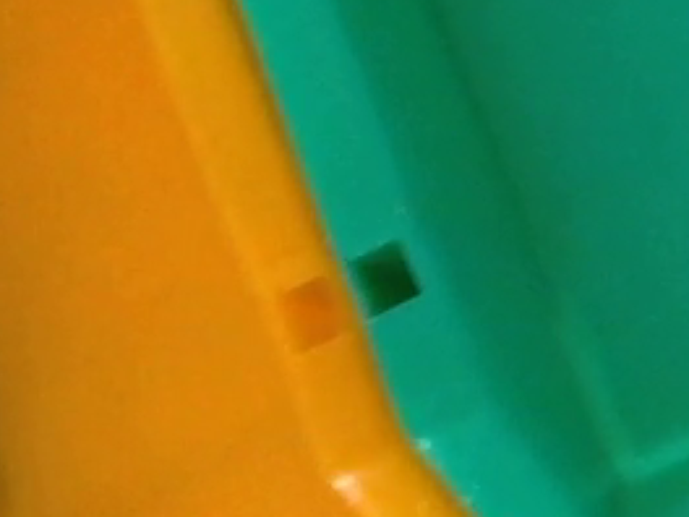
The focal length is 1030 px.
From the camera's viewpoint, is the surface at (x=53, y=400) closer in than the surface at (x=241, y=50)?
no
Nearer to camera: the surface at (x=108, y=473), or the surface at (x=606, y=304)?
The nearer one is the surface at (x=606, y=304).
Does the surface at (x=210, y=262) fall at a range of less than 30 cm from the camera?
yes
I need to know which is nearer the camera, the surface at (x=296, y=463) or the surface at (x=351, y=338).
Pretty sure it's the surface at (x=351, y=338).
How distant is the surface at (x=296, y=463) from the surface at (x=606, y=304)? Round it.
Around 7 cm.
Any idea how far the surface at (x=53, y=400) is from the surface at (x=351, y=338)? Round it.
Looks like 12 cm.
